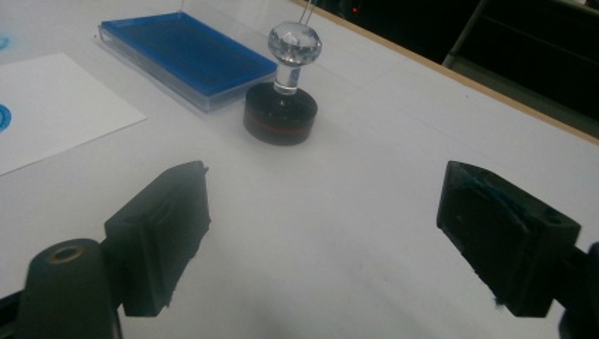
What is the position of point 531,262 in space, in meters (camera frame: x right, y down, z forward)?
(0.049, 0.020, 0.065)

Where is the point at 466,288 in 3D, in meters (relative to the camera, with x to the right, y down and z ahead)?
(0.093, 0.066, 0.168)

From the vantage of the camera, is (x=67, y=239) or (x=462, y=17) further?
(x=462, y=17)

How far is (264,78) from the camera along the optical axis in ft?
0.867

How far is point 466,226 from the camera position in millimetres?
82

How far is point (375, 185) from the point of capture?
21.3 cm

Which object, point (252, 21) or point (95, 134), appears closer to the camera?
point (95, 134)

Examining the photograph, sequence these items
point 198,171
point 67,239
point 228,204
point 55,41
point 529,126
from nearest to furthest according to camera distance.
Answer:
1. point 198,171
2. point 67,239
3. point 228,204
4. point 55,41
5. point 529,126

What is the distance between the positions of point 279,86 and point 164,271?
16.2 cm

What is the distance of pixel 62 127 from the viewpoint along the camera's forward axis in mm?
186

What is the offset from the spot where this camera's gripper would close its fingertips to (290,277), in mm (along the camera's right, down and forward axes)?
(-13, 46, 37)

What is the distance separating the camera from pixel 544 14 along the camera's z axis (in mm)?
1283

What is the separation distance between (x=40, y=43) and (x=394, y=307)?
1.058 ft

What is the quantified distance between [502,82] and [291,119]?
1.672 metres

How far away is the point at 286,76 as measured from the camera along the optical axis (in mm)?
202

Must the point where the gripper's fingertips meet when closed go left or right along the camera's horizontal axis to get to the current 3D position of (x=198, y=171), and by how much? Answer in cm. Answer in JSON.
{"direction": "left", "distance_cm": 3.7}

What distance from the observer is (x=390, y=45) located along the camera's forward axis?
0.507 meters

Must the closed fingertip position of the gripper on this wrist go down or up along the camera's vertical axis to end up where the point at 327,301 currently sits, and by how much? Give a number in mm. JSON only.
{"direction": "down", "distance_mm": 56}

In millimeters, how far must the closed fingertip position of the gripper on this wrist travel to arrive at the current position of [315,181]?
90

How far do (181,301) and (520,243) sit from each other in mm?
124

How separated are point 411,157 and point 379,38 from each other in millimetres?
347

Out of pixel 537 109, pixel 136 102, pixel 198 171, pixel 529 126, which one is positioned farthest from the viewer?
pixel 537 109

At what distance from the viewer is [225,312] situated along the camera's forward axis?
13.1 centimetres

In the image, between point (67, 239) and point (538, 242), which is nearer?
point (538, 242)

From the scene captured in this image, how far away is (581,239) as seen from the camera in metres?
0.224

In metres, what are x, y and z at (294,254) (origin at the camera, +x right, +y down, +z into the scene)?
(-0.002, 0.044, 0.159)
